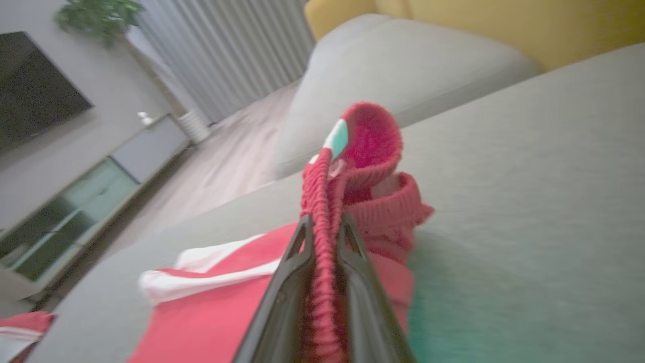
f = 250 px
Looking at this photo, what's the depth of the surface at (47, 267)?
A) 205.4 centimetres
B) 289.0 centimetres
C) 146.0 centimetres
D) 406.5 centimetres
C
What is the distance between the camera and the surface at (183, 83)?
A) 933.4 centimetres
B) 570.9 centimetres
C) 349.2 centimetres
C
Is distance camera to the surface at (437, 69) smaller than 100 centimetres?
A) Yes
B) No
A
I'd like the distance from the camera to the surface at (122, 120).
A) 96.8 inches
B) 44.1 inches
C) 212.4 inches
A
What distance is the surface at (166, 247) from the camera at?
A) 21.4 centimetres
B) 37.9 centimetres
B
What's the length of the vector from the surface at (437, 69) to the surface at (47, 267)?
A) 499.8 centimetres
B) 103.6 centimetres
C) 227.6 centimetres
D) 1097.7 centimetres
C
